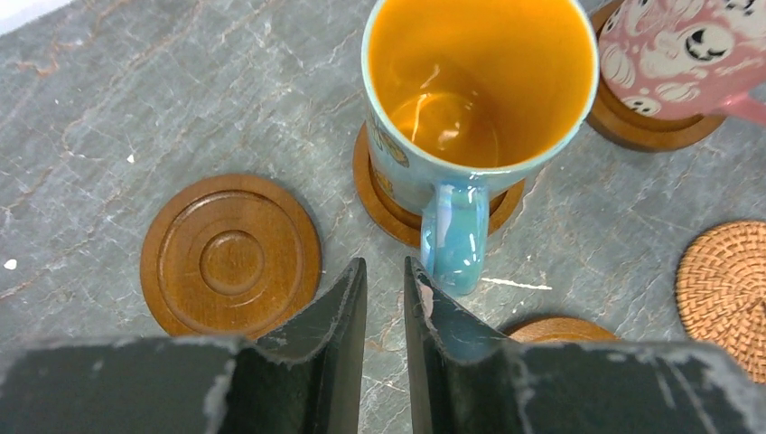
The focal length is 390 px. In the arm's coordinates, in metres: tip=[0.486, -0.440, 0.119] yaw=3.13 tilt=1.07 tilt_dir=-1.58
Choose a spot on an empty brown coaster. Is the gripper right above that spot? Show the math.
Empty brown coaster: pixel (230, 256)
Where the gripper would land: (386, 277)
Gap right in the picture ≈ -0.097 m
Gap up in the picture ≈ 0.013 m
Picture right, in the arm's axes = (cos(yaw), sin(yaw)) = (cos(3.13), sin(3.13)) = (-1.000, 0.012)
Picture up, in the arm's axes = (-sin(yaw), cos(yaw)) = (-0.012, -1.000)
Move = gap right × picture right + gap up × picture up = -0.097 × (-1.000, 0.012) + 0.013 × (-0.012, -1.000) = (0.097, -0.014) m
New position = tip + move = (0.486, -0.440) + (0.097, -0.014) = (0.583, -0.454) m
Distance to move = √(0.097² + (-0.014)²) = 0.098 m
Lined up (within 0.02 m)? 0.098 ≥ 0.02, so no
